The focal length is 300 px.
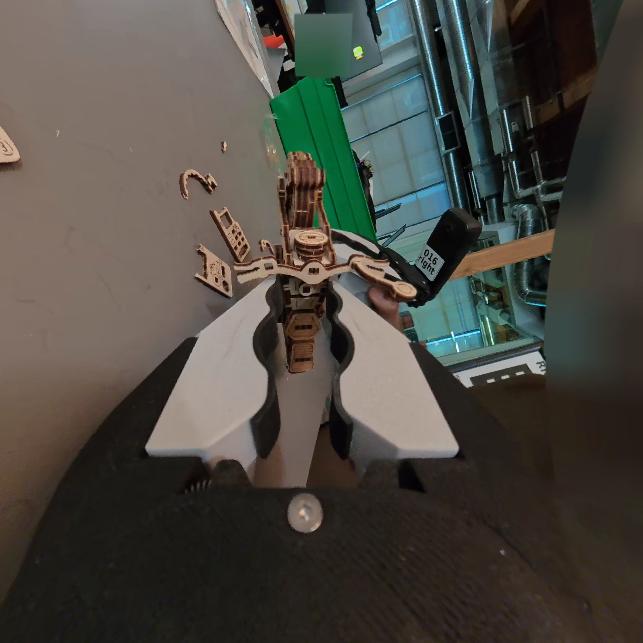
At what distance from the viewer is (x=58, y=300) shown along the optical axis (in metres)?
0.083

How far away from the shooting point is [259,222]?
10.55 inches

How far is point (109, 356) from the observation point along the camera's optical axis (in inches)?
3.71

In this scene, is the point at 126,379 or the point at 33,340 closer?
the point at 33,340

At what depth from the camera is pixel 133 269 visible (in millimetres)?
113

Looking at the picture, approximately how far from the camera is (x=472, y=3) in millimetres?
3659

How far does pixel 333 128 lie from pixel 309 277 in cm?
42.8

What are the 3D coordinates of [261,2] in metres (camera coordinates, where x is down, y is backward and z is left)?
(-2.241, -1.977, 0.423)

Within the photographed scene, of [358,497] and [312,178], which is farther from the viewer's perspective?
[312,178]

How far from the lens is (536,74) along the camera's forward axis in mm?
3546

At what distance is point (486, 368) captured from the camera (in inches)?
33.62

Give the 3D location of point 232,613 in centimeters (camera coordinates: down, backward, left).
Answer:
(3.9, -4.1, 1.2)

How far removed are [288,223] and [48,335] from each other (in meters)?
0.097

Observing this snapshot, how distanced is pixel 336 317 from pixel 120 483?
2.90 inches

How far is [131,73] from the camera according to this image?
0.140 m

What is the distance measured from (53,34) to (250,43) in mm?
449

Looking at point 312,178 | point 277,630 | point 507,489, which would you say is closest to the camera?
point 277,630

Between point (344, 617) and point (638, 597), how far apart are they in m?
0.255

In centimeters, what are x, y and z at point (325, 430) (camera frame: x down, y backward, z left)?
(11.2, -31.4, -0.3)

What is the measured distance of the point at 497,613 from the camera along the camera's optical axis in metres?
0.043

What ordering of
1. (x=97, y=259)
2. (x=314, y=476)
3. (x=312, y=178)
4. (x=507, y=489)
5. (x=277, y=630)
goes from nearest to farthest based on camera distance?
(x=277, y=630), (x=507, y=489), (x=97, y=259), (x=312, y=178), (x=314, y=476)

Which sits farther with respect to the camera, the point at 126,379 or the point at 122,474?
the point at 126,379

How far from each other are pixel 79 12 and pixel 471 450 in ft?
0.704
